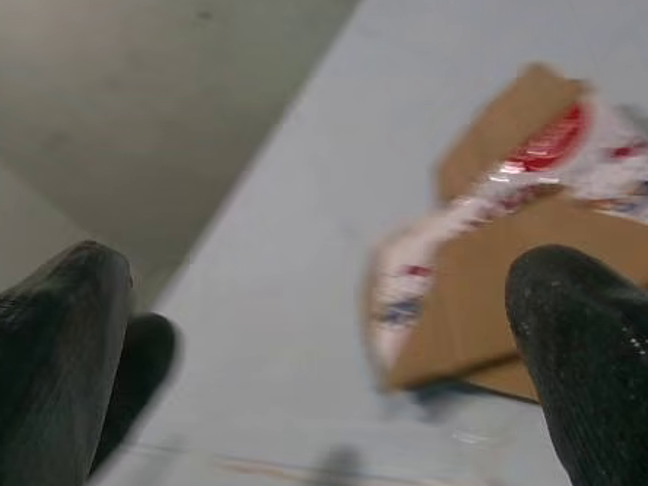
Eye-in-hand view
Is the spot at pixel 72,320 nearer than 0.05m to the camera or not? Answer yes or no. no
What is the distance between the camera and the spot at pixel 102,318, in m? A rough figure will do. Estimated at 0.08m.
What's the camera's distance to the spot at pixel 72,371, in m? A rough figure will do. I'd estimate 0.07m.
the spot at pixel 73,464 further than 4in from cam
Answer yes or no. no
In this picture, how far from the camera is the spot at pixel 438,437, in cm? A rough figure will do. It's about 19cm away.
